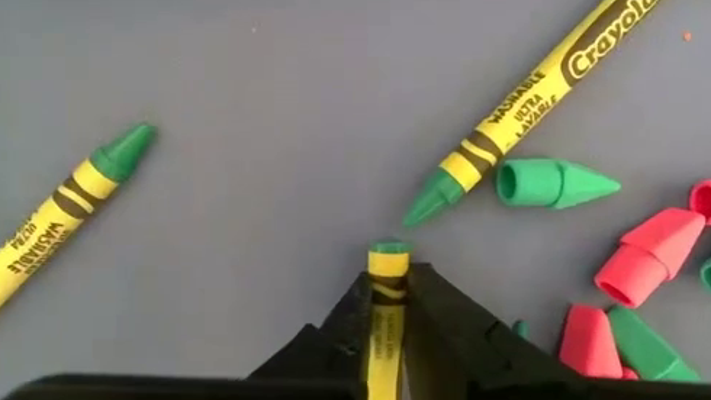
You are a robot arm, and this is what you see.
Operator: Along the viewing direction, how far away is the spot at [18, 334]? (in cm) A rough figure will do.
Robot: 10
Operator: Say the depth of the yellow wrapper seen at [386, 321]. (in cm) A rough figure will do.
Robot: 10
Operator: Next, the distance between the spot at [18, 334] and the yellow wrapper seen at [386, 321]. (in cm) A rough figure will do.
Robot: 8
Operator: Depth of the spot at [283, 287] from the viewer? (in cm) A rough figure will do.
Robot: 11
